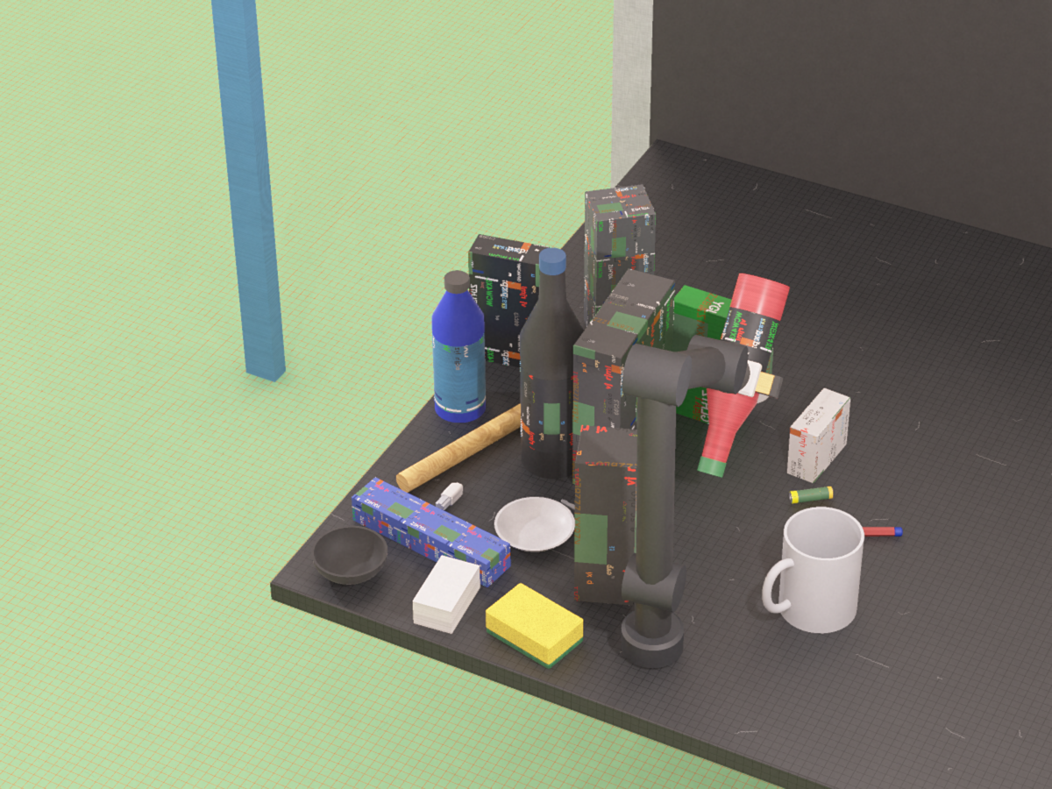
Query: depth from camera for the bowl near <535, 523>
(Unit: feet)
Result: 10.0 feet
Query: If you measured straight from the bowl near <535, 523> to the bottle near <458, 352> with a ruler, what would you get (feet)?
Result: 0.8 feet
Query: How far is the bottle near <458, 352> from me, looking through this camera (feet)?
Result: 10.3 feet
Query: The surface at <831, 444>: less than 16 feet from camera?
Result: yes
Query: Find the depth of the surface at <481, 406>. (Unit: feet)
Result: 10.5 feet
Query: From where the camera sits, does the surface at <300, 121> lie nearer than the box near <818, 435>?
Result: no
